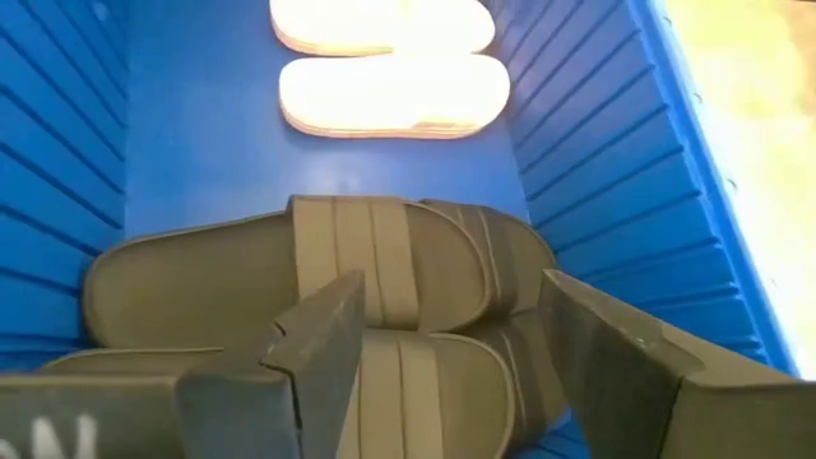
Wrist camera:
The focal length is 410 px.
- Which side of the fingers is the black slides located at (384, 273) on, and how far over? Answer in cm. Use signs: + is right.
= -2.7
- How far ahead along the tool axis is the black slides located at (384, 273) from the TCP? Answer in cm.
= 15.7
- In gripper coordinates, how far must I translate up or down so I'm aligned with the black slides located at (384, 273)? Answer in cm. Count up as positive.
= -7.1
